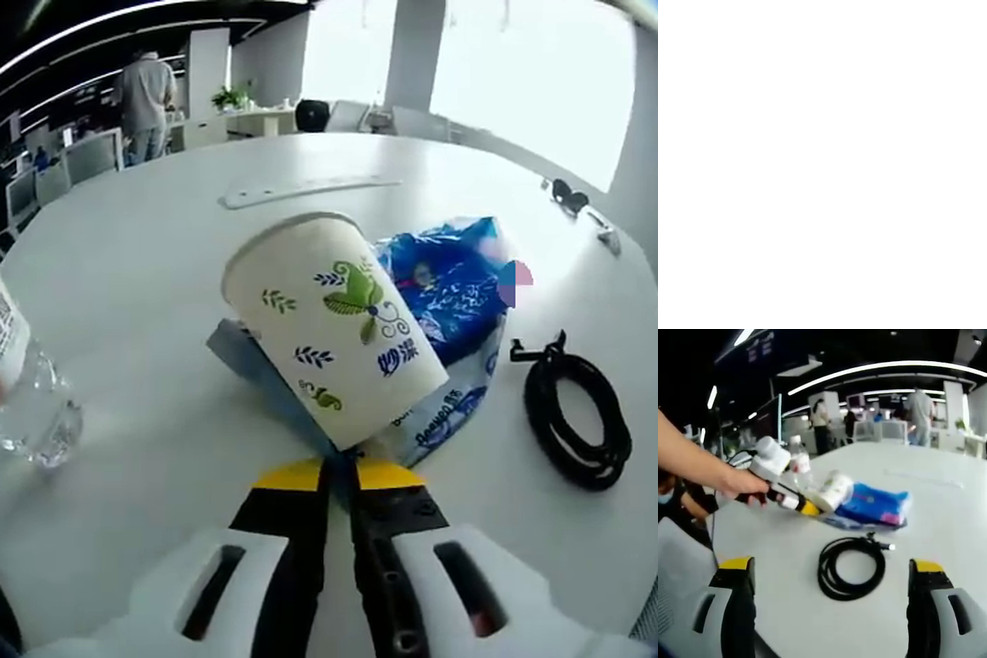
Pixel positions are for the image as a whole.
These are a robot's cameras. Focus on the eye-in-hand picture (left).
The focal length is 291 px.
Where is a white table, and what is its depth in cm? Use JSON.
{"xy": [137, 247], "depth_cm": 24.8}
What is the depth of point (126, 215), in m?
0.312
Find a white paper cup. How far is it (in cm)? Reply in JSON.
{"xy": [336, 329], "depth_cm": 9.9}
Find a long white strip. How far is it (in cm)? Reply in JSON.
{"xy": [304, 192], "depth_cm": 35.9}
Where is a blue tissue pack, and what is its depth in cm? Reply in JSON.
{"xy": [453, 295], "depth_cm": 16.9}
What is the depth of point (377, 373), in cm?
10.0
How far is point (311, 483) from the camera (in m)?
0.091
